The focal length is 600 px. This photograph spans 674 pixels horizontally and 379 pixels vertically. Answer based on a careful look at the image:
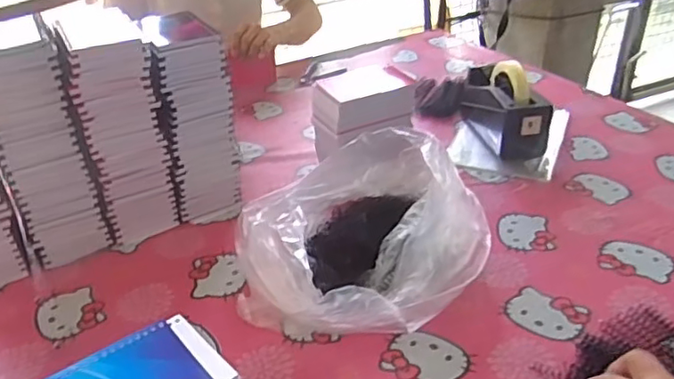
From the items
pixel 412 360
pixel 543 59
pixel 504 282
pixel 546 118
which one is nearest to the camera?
pixel 412 360

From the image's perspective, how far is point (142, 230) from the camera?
80.7 cm

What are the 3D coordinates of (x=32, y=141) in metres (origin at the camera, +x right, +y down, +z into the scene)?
(-0.361, -0.056, 0.685)

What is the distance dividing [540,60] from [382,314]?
195.0 cm

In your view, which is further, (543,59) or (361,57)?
(543,59)

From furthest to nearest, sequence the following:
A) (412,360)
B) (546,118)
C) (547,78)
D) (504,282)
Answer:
(547,78) → (546,118) → (504,282) → (412,360)

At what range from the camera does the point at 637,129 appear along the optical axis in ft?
3.54

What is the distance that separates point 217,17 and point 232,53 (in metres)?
0.25

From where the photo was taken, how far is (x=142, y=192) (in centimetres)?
78.4

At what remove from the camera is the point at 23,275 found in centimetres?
74.6

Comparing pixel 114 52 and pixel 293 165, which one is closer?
pixel 114 52

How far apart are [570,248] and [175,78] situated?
0.55m

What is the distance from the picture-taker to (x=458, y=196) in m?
0.74

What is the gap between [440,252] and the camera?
2.293 feet

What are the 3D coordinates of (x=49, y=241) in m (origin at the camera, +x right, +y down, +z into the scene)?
(-0.369, 0.067, 0.749)

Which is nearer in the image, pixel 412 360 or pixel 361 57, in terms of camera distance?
pixel 412 360

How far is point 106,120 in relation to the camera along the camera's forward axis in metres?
0.70

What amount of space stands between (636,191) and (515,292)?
317 mm

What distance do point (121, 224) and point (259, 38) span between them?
0.56m

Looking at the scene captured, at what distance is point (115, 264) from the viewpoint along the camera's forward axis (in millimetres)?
768

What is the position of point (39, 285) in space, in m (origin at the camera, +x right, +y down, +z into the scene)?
(-0.375, 0.121, 0.739)

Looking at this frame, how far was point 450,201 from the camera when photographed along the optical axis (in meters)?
0.71

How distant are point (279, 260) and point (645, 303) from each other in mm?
420
